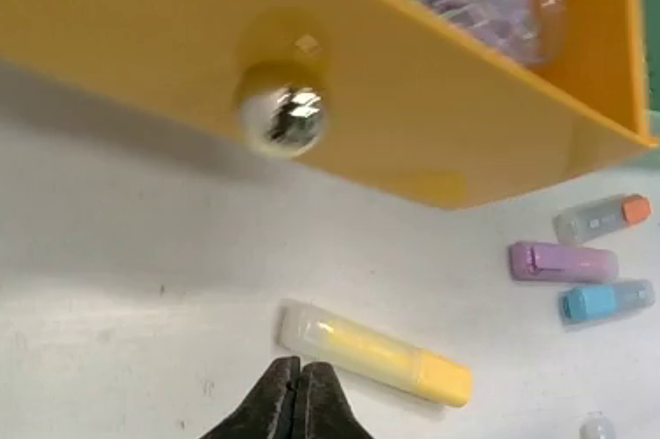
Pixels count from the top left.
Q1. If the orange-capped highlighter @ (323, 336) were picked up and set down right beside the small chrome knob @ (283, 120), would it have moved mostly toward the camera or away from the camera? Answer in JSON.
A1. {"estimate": "toward the camera"}

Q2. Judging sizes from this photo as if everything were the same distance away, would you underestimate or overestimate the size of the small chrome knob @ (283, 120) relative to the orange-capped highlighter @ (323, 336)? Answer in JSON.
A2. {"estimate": "overestimate"}

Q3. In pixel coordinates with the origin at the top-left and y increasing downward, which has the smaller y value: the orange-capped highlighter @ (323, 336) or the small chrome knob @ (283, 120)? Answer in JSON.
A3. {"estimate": "the small chrome knob"}

